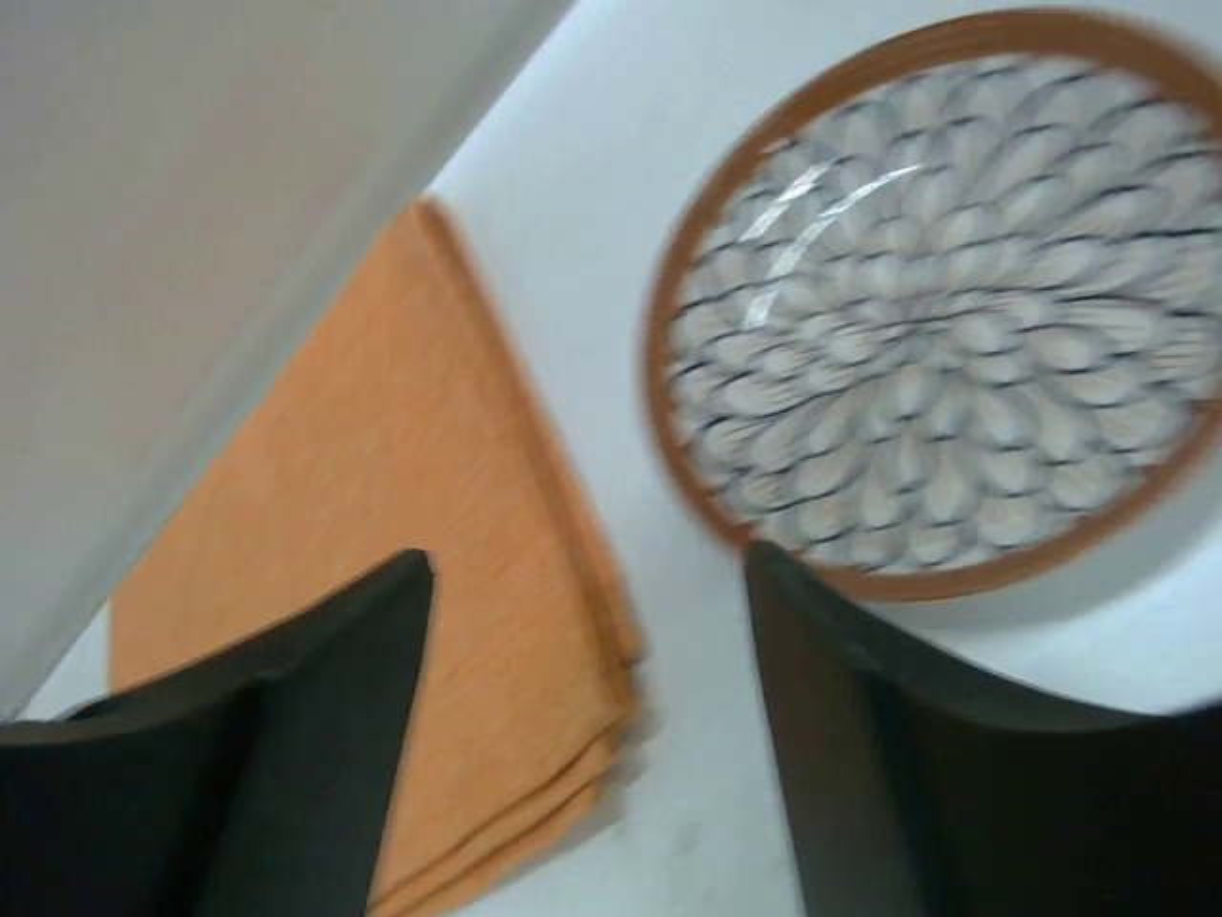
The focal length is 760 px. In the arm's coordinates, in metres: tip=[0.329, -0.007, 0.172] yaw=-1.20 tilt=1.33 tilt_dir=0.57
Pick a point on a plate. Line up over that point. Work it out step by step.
Plate: at (955, 287)
Going straight down, the gripper lands at: (865, 642)
Gap right in the image ≈ 0.049 m
Gap up in the image ≈ 0.123 m
Image right, in the arm's axes = (cos(yaw), sin(yaw)) = (cos(-1.20), sin(-1.20)) = (0.362, -0.932)
Image up, in the arm's axes = (-sin(yaw), cos(yaw)) = (0.932, 0.362)
Move = gap right × image right + gap up × image up = 0.049 × (0.362, -0.932) + 0.123 × (0.932, 0.362) = (0.132, -0.001) m
New position = tip + move = (0.329, -0.007) + (0.132, -0.001) = (0.461, -0.008) m
Distance to move = √(0.132² + (-0.001)²) = 0.132 m
Already lined up (within 0.02 m)? 0.132 ≥ 0.02, so no
